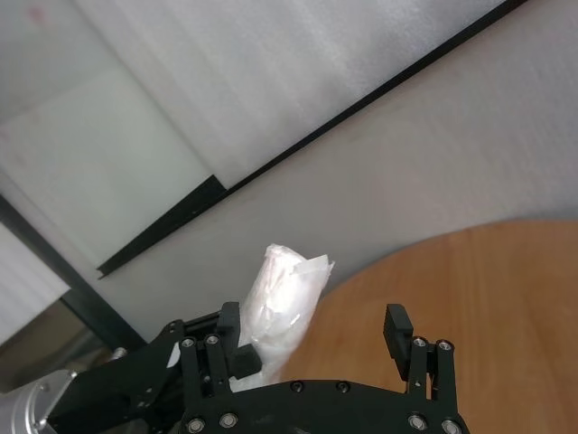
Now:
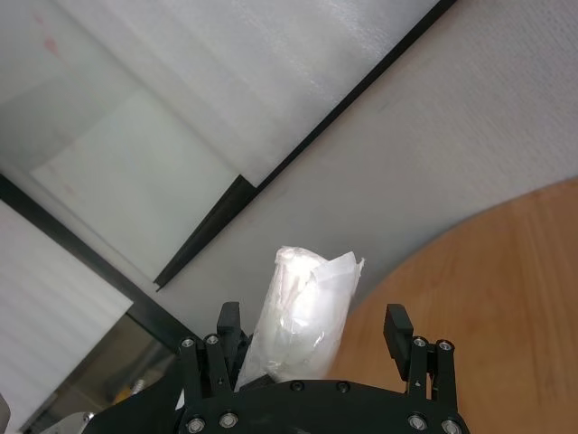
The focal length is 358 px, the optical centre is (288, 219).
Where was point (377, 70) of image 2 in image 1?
[356, 107]
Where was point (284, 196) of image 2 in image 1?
[252, 201]
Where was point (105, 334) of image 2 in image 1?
[34, 317]
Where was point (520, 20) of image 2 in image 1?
[473, 91]
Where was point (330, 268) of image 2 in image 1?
[309, 265]
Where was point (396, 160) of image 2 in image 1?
[360, 185]
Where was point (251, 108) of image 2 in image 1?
[237, 116]
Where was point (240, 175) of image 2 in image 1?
[213, 176]
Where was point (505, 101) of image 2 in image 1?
[454, 151]
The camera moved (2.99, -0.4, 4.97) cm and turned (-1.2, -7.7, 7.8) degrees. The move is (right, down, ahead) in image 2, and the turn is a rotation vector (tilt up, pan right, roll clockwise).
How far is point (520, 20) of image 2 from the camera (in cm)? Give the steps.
In image 1: (473, 91)
Lens distortion: small
Without the rotation = (473, 91) rotated by (1.2, 7.7, -7.8) degrees = (519, 42)
Shift in y = 42 − 20 = 22 px
Pixels from centre = 42 − 219 = -177 px
Depth = (focal length × move down − pixels from centre × move ahead) ÷ shift = (358 × (-0.4) − (-177) × 4.97) ÷ 22 = (-143.2 − (-879.69)) ÷ 22 = 736.49 ÷ 22 = 33.5 cm
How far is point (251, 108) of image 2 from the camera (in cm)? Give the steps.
In image 1: (237, 116)
Lens distortion: small
Without the rotation = (237, 116) rotated by (1.2, 7.7, -7.8) degrees = (271, 114)
Shift in x = 271 − 251 = 20 px
Pixels from centre = 271 − 288 = -17 px
Depth = (focal length × move right − pixels from centre × move ahead) ÷ shift = (358 × 2.99 − (-17) × 4.97) ÷ 20 = (1070.42 − (-84.49)) ÷ 20 = 1154.91 ÷ 20 = 57.7 cm
